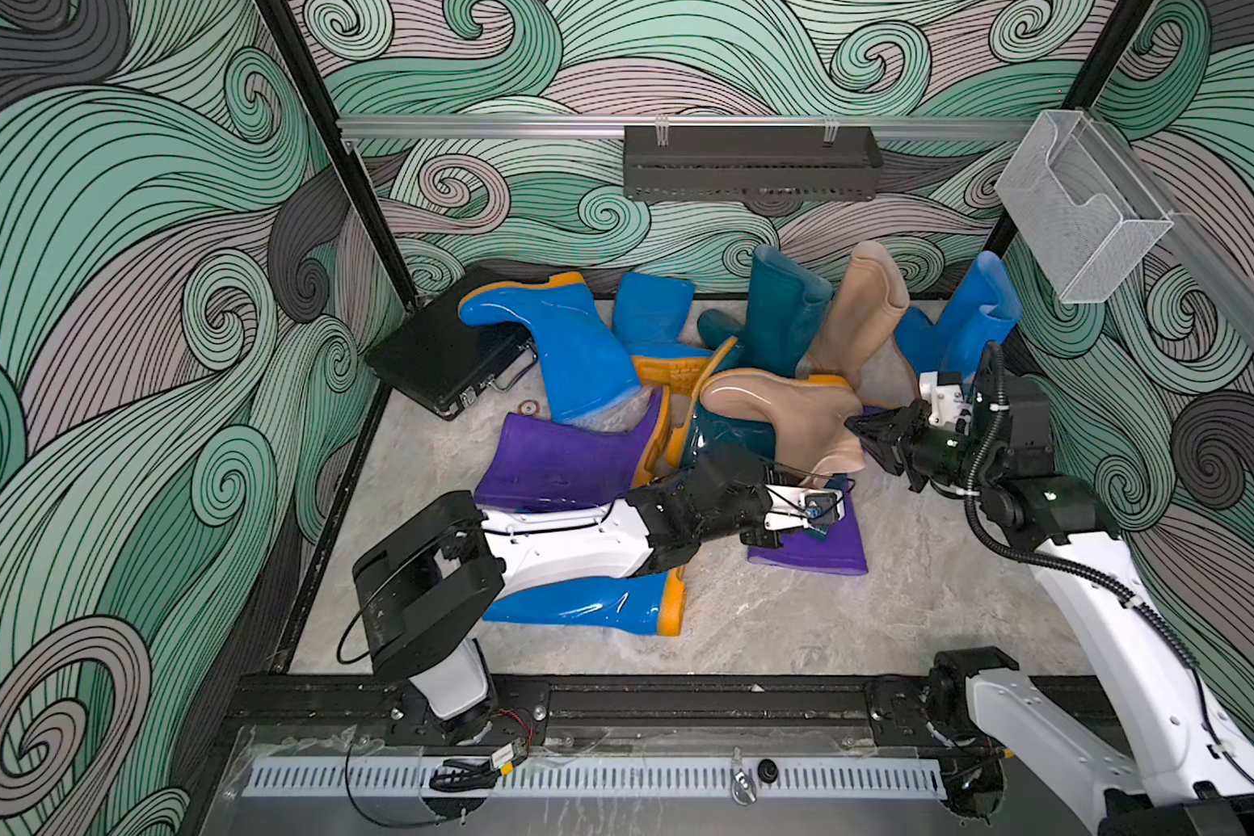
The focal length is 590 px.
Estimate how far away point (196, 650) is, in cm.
70.8
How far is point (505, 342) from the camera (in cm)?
108.1
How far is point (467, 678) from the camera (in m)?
0.592
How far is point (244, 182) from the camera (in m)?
0.789
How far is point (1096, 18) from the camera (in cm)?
85.1
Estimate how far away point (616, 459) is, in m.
0.945
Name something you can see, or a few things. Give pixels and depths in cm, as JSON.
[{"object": "black base rail", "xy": [721, 707], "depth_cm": 76.5}, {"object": "black case", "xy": [448, 362], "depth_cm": 108.1}, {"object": "white slotted cable duct", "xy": [262, 779], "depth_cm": 70.7}]
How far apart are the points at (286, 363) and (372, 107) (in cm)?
43.5
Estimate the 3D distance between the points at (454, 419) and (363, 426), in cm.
19.7
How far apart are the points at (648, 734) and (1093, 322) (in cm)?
89.6
